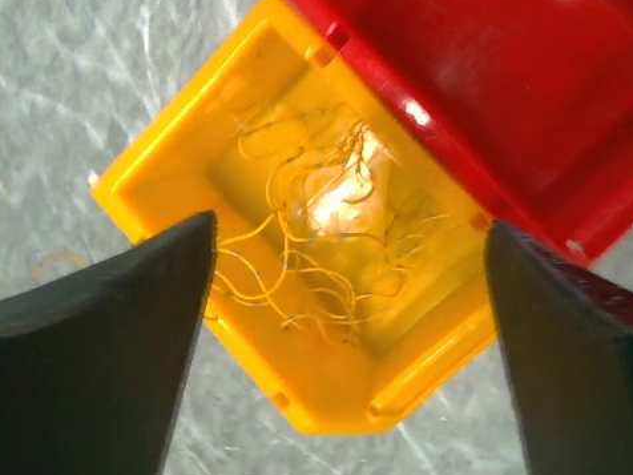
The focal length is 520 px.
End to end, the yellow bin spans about eighteen centimetres.
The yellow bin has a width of eleven centimetres.
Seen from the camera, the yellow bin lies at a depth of twenty-nine centimetres.
